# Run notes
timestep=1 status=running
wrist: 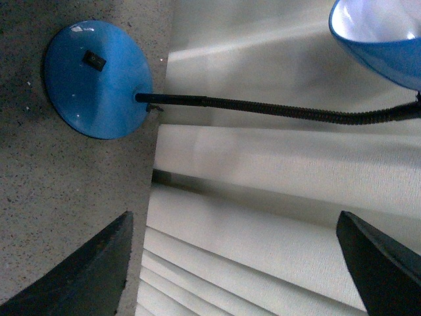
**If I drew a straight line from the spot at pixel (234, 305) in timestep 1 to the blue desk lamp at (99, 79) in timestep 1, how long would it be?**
about 30.4 cm

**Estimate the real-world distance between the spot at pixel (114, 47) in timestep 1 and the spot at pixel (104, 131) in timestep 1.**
about 10.2 cm

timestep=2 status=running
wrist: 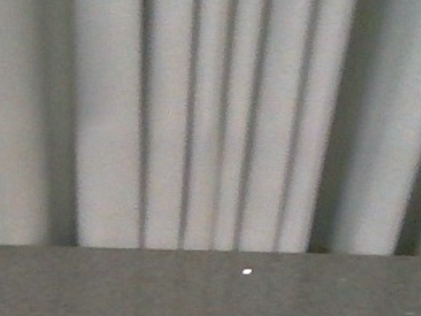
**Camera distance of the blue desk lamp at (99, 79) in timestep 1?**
about 29.7 cm

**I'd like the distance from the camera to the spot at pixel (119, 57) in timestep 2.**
about 49.1 cm

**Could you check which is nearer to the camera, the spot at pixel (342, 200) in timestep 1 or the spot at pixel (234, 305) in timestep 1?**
the spot at pixel (342, 200) in timestep 1

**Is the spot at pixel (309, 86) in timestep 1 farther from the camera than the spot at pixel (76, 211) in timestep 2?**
no

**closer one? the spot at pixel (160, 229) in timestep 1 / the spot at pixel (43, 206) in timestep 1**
the spot at pixel (43, 206) in timestep 1

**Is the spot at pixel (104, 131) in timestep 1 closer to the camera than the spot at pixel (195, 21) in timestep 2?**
yes

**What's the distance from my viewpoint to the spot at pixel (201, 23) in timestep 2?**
about 48.8 cm

